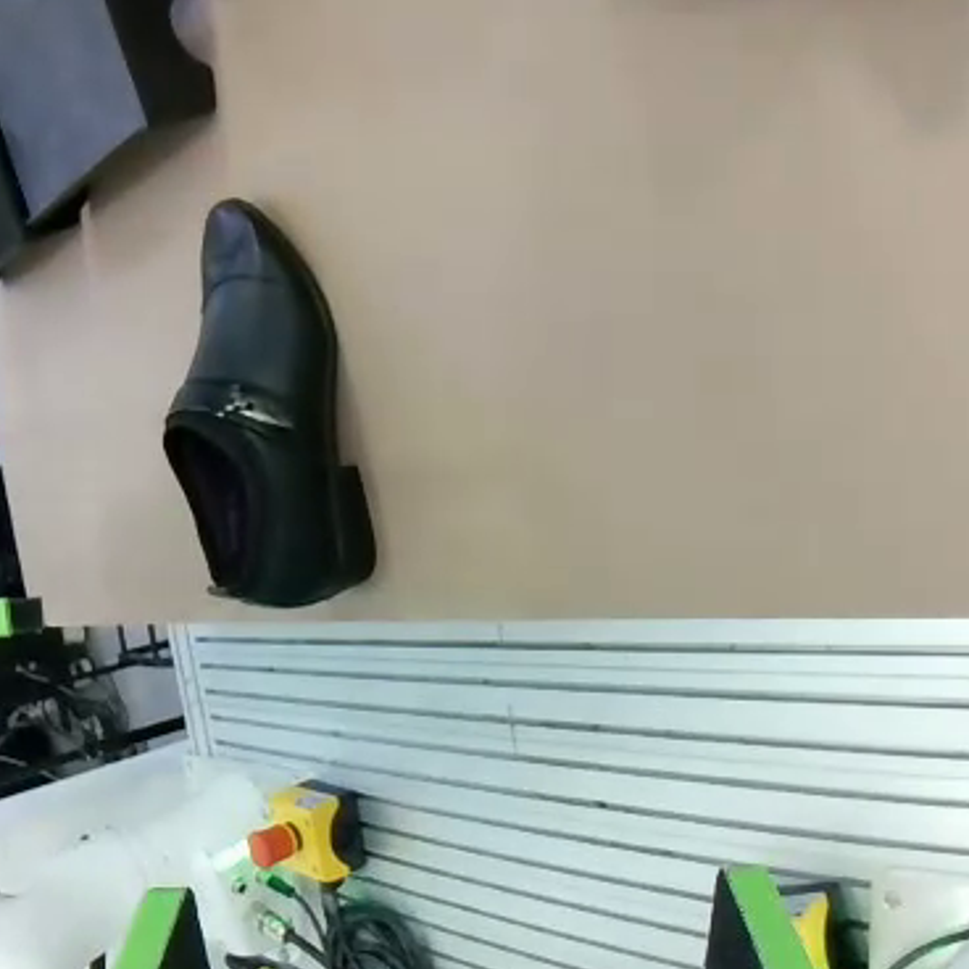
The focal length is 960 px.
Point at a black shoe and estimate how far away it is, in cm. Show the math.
Position in the image: (251, 422)
Edges: (167, 421), (336, 389)
Apparent size = √((336 − 167)² + (421 − 389)²) = 172 px
True size ≈ 10.4 cm
Depth = focal length × true size ÷ apparent size = 960 × 10.4 ÷ 172 = 58.0 cm
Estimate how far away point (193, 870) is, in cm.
92.9
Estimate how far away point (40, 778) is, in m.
3.525
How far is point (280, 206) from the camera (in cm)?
58.3
